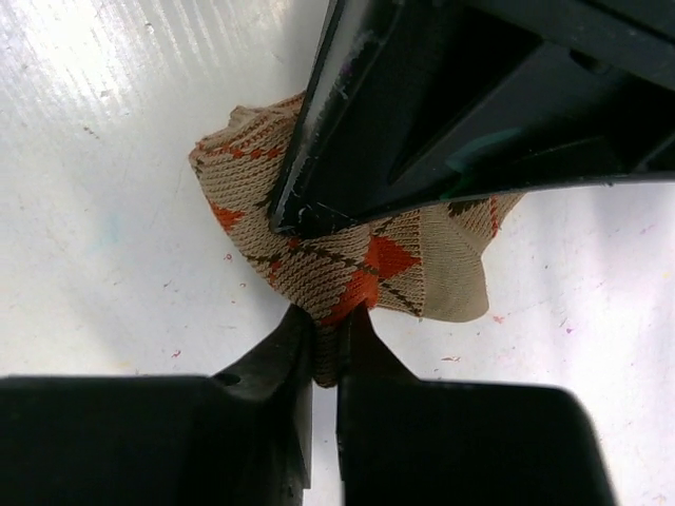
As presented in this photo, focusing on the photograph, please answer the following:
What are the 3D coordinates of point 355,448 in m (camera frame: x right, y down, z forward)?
(0.001, 0.015, 0.031)

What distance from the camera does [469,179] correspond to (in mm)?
95

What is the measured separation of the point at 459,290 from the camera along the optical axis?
168mm

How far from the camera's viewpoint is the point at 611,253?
184 mm

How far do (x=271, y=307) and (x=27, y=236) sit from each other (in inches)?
3.15

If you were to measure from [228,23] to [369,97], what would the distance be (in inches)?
2.80

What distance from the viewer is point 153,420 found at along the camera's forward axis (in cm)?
3.2

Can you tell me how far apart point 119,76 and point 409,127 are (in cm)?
8.9

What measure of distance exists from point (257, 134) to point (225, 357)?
0.281ft

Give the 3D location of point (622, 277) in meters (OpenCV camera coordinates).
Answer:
(0.129, 0.012, 0.191)

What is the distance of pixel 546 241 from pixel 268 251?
0.117m

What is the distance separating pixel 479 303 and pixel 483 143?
103 mm

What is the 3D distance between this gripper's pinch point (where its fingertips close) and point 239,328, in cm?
3.6

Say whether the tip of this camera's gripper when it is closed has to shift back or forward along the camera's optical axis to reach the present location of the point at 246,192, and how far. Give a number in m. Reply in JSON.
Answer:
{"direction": "back", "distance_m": 0.023}

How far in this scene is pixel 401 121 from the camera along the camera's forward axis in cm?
7.8

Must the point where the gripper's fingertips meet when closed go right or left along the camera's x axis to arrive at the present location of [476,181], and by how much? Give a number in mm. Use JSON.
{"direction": "right", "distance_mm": 35}

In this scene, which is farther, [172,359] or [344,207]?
[172,359]

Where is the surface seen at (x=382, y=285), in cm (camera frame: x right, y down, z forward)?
(1.4, 1.3, 15.9)

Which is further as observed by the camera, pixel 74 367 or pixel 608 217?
pixel 608 217

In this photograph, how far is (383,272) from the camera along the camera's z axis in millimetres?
157

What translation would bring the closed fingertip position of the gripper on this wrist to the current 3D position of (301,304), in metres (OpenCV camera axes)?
(-0.008, -0.002, -0.024)

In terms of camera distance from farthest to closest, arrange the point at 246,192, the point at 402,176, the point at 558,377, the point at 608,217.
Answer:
1. the point at 558,377
2. the point at 608,217
3. the point at 246,192
4. the point at 402,176

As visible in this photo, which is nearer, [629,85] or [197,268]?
[629,85]

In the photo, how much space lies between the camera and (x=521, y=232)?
169mm

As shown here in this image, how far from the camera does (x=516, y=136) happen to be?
0.267 ft

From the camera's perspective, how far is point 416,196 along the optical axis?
102 mm

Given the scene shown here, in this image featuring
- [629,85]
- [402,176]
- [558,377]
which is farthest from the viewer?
[558,377]
